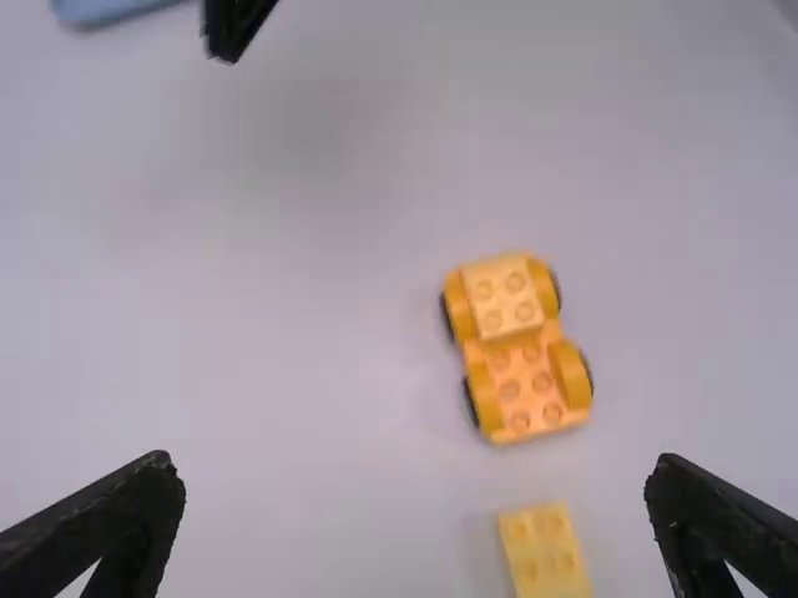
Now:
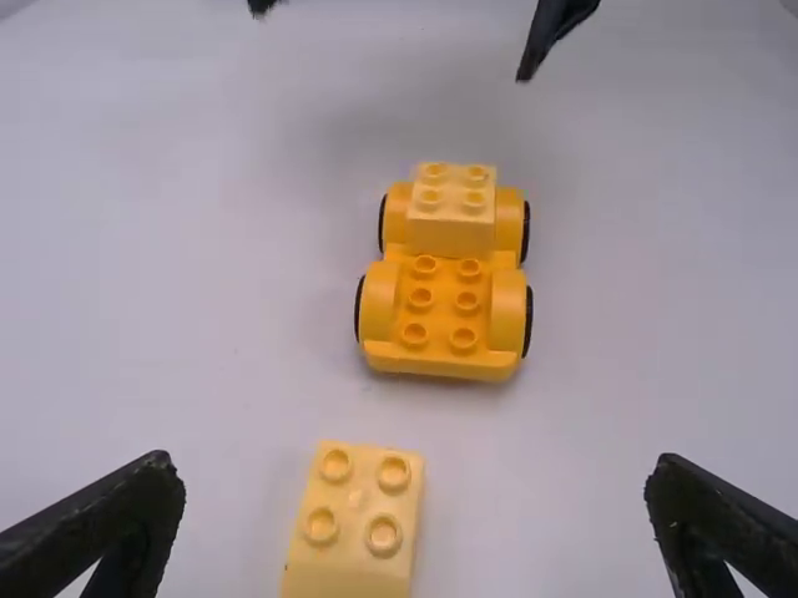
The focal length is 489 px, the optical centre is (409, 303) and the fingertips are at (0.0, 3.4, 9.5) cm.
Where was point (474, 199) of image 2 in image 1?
[523, 307]
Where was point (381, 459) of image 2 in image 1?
[544, 520]
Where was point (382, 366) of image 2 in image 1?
[503, 445]
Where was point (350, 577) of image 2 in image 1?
[556, 595]
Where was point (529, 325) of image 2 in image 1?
[590, 380]
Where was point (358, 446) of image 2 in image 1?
[525, 516]
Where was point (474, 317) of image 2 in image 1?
[550, 388]
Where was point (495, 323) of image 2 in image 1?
[569, 390]
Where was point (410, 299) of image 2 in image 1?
[506, 391]
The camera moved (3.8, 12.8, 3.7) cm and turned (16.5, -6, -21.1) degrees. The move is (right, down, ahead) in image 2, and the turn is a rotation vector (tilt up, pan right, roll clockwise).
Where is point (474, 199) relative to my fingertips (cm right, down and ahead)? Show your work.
Same point in image 1: (523, 307)
Lens distortion: small
Corrected for the turn = (523, 307) rotated by (-16.5, 6, 21.1) degrees = (549, 507)
Disparity in y = 507 − 199 = 308 px
Pixels from centre = 507 − 303 = 204 px
Depth = (focal length × move down − pixels from centre × move ahead) / disparity = (489 × 12.8 − 204 × 3.7) / 308 = (6259.2 − 754.8) / 308 = 5504.4 / 308 = 17.9 cm
Right of the camera = (x − centre x) × depth / focal length = (474 − 409) × 17.9 / 489 = 2.4 cm
Down from the camera = (y − centre y) × depth / focal length = (199 − 303) × 17.9 / 489 = -3.8 cm
Offset = (right, down, depth) − fingertips = (2.4, -3.8, 17.9) − (0.0, 3.4, 9.5) = (2.4, -7.2, 8.4) cm
Would the fingertips close on that exact spot? no
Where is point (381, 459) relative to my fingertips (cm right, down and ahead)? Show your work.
Same point in image 1: (544, 520)
Lens distortion: small
Corrected for the turn = (544, 520) rotated by (-16.5, 6, 21.1) degrees = (496, 785)
Disparity in y = 785 − 459 = 326 px
Pixels from centre = 785 − 303 = 482 px
Depth = (focal length × move down − pixels from centre × move ahead) / disparity = (489 × 12.8 − 482 × 3.7) / 326 = (6259.2 − 1783.4) / 326 = 4475.8 / 326 = 13.7 cm
Right of the camera = (x − centre x) × depth / focal length = (381 − 409) × 13.7 / 489 = -0.8 cm
Down from the camera = (y − centre y) × depth / focal length = (459 − 303) × 13.7 / 489 = 4.4 cm
Offset = (right, down, depth) − fingertips = (-0.8, 4.4, 13.7) − (0.0, 3.4, 9.5) = (-0.8, 1.0, 4.2) cm
Would the fingertips close on that exact spot? no
